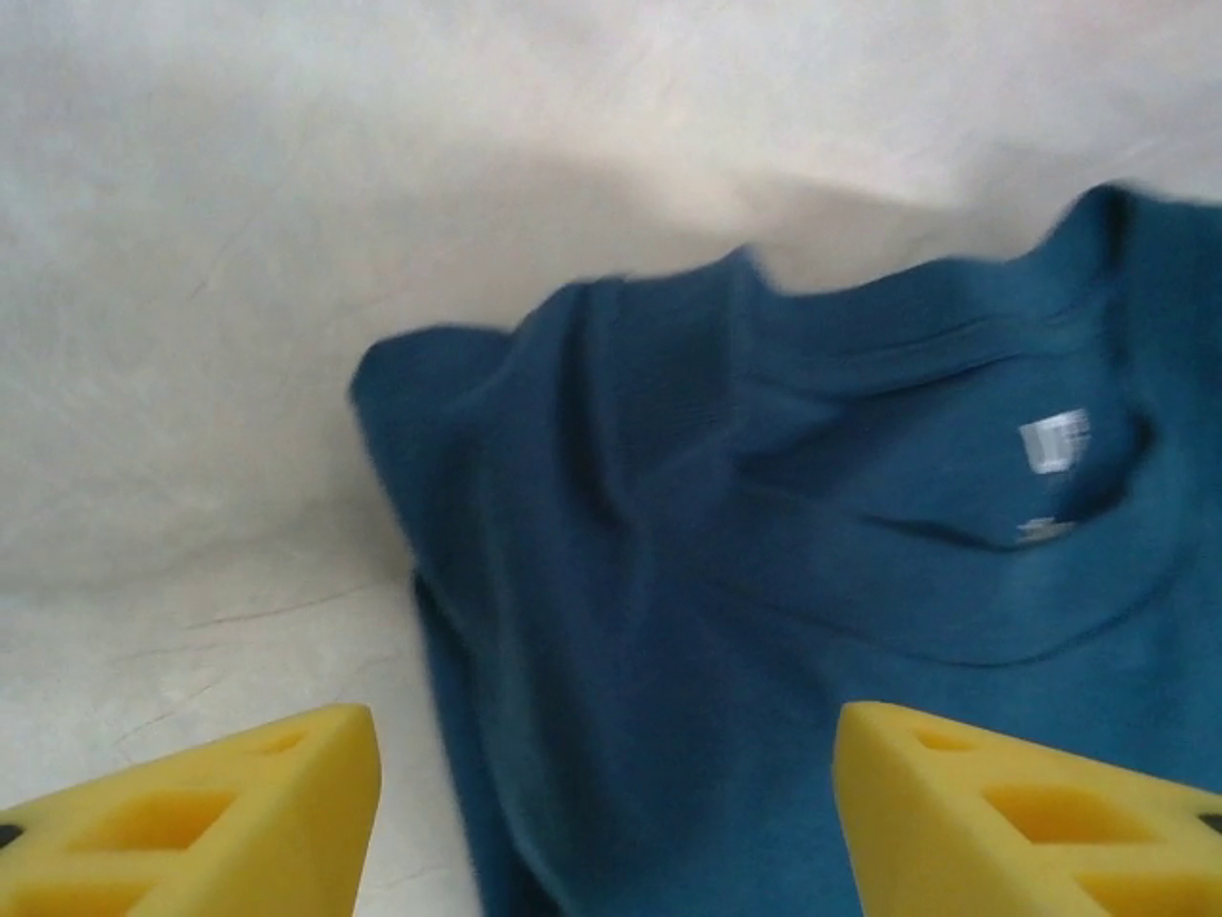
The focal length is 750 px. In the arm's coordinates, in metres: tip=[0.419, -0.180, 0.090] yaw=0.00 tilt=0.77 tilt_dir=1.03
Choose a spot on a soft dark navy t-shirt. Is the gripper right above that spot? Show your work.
Soft dark navy t-shirt: at (711, 507)
Where the gripper would land: (472, 695)
Error right in the image: about 0.047 m
Error up in the image: about 0.037 m
Image right, in the arm's axes = (cos(yaw), sin(yaw)) = (cos(0.00), sin(0.00)) = (1.000, 0.000)
Image up, in the arm's axes = (-sin(yaw), cos(yaw)) = (0.000, 1.000)
Move = error right * image right + error up * image up = 0.047 * (1.000, 0.000) + 0.037 * (0.000, 1.000) = (0.047, 0.037) m
New position = tip + move = (0.419, -0.180) + (0.047, 0.037) = (0.466, -0.143) m
Length of the move = sqrt(0.047^2 + 0.037^2) = 0.060 m
Lined up (within 0.02 m)? 0.060 >= 0.02, so no
